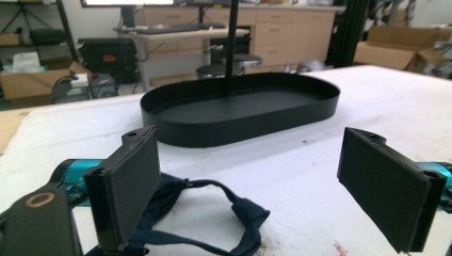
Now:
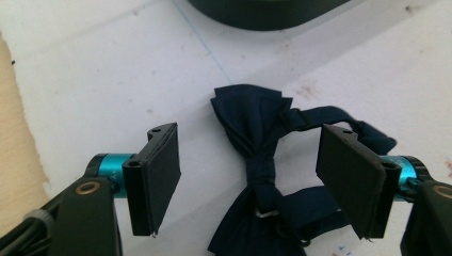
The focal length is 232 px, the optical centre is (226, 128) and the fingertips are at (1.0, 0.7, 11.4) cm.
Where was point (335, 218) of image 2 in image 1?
out of view
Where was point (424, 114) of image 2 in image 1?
[314, 204]
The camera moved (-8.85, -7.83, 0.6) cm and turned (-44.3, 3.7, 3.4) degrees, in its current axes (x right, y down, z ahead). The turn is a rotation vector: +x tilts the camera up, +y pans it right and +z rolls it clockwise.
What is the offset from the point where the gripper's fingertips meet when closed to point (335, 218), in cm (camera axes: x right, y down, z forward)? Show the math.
Match in image 1: out of view, so can't triangulate
Depth by eye ≈ 11.3 cm
Right of the camera = (x − centre x) × depth ÷ focal length = (335 − 226) × 11.3 ÷ 232 = 5.3 cm
Down from the camera = (y − centre y) × depth ÷ focal length = (218 − 128) × 11.3 ÷ 232 = 4.4 cm
From the fingertips = (right, down, depth) − fingertips = (5.3, 4.4, 11.3) − (1.0, 0.7, 11.4) = (4.3, 3.7, -0.1) cm
Between the fingers? no
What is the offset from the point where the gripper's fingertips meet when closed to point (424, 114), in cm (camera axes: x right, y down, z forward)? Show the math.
Match in image 1: (314, 204)
Lens distortion: small
Corrected for the turn = (314, 204) rotated by (44.3, -3.7, -3.4) degrees = (301, 9)
Parallax in x = 301 − 424 = -123 px
Pixels from centre = 301 − 226 = 75 px
Depth = (focal length × move right − pixels from centre × move ahead) ÷ parallax = (232 × (-8.85) − 75 × 0.6) ÷ (-123) = (-2053.2 − 45) ÷ (-123) = -2098.2 ÷ (-123) = 17.1 cm
Right of the camera ≈ 14.8 cm
Down from the camera ≈ -1.0 cm
From the fingertips = (right, down, depth) − fingertips = (14.8, -1.0, 17.1) − (1.0, 0.7, 11.4) = (13.8, -1.7, 5.7) cm
Between the fingers? no
